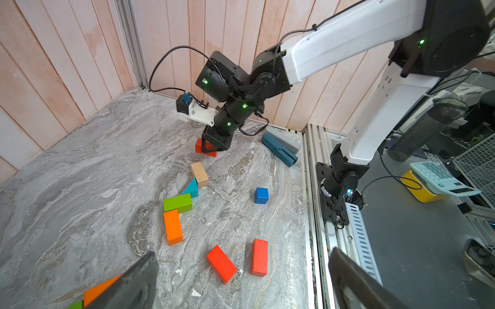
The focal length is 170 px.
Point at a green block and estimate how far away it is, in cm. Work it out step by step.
Location: (181, 203)
Edge pixels: (164, 208), (191, 201)
Size in pixels = sqrt((191 - 164)^2 + (208 - 201)^2) = 28 px
True size: about 6.0 cm
Distance from the camera = focal length * true size / size in pixels = 170 * 6.0 / 28 = 36.4 cm
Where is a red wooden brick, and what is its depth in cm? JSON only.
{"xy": [224, 268], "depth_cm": 32.7}
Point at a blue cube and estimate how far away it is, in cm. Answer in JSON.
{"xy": [262, 191], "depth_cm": 45.0}
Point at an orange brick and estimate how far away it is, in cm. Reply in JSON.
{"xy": [171, 216], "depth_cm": 37.0}
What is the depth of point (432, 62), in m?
0.26
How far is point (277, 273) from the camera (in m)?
0.36
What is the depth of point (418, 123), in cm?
63.3
